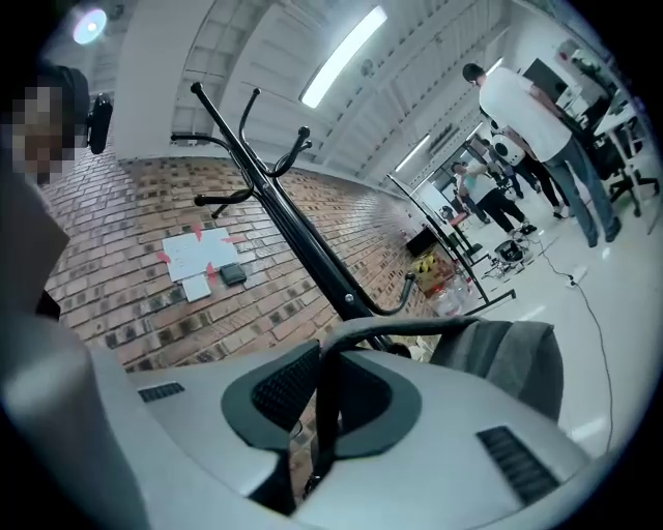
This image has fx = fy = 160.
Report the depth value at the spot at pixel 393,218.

Approximately 2.56 meters.

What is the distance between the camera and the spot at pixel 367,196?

Close to 2.47 meters.

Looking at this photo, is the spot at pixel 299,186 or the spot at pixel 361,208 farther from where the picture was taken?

The more distant is the spot at pixel 361,208.

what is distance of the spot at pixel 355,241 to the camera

Close to 1.32 meters.

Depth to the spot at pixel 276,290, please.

It's 0.66 meters away.

